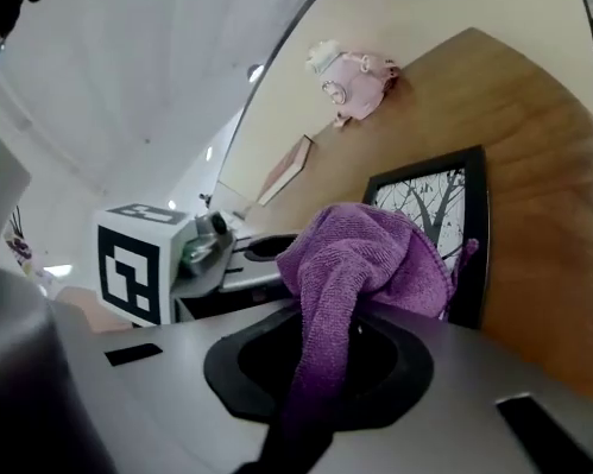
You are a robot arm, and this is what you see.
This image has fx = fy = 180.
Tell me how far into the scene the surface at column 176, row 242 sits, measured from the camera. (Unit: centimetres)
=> 9.5
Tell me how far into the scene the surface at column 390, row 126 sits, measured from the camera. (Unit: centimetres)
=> 20.6
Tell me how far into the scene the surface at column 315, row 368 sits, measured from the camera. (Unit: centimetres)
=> 7.5
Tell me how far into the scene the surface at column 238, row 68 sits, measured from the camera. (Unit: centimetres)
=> 344.5
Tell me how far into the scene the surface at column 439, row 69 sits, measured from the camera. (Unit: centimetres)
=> 14.9
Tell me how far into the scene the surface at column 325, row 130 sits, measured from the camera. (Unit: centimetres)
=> 48.7
